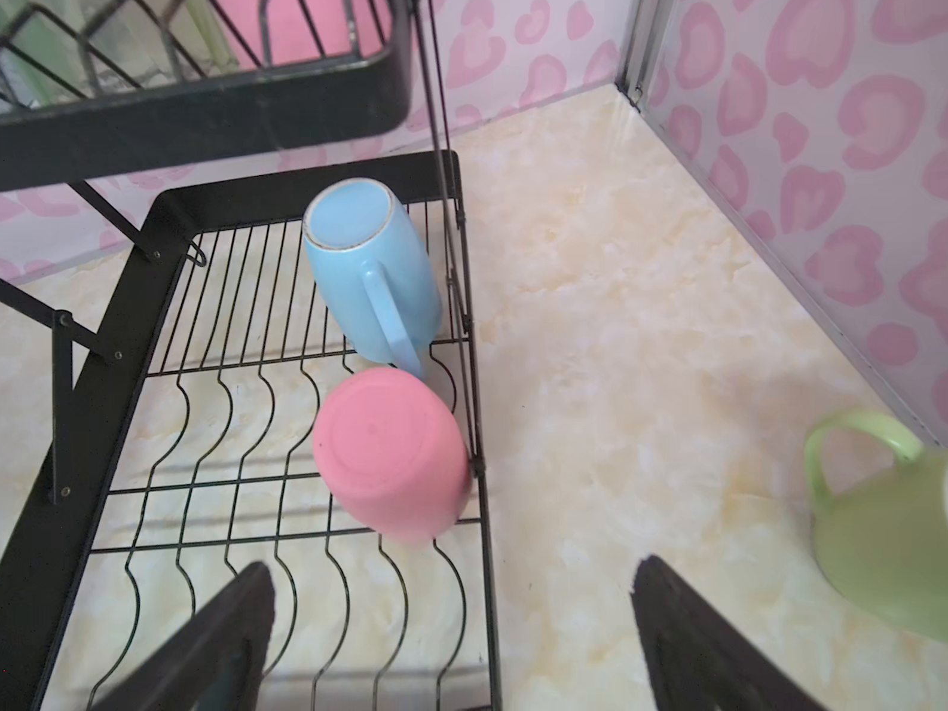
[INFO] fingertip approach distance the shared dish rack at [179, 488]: 0.16 m.
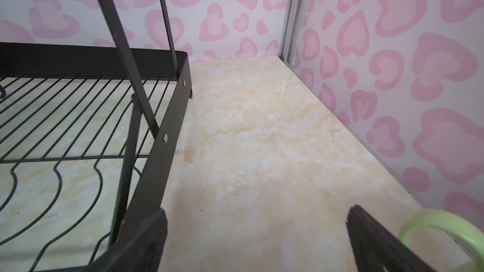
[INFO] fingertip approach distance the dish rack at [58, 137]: 0.12 m.
